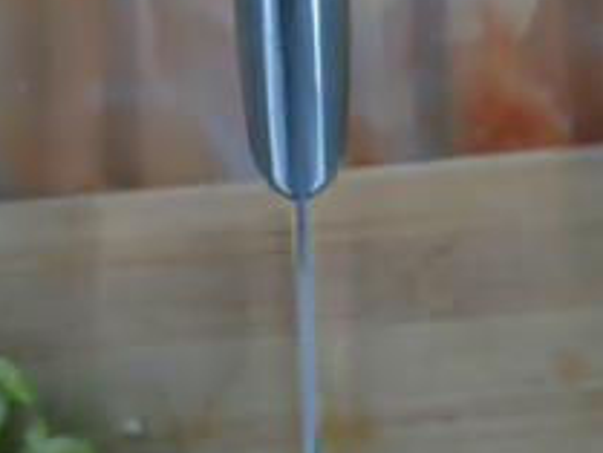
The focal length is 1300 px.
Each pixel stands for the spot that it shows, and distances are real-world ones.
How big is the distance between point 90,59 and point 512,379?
0.134 meters

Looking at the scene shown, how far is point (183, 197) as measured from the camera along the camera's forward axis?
314mm

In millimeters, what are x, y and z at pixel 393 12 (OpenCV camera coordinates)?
(24, -55, 335)

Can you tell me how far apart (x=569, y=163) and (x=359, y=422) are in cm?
7.9

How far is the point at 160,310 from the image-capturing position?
310 millimetres

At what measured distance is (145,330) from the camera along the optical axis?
1.015 feet

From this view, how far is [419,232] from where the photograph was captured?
1.016 ft

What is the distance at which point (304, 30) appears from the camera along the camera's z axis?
0.574 feet

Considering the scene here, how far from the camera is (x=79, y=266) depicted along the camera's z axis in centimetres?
31.2

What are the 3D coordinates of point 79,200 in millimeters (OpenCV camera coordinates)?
(-54, -6, 315)

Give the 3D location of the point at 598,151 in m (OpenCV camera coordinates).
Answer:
(0.071, -0.018, 0.311)

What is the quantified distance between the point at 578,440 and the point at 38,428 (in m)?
0.124

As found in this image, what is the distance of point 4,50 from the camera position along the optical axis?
0.338 m

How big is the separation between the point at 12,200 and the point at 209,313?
0.206 feet

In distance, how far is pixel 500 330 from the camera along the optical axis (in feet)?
1.001

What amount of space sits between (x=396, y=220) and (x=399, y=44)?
0.167 ft

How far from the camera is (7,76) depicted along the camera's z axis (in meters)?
0.337
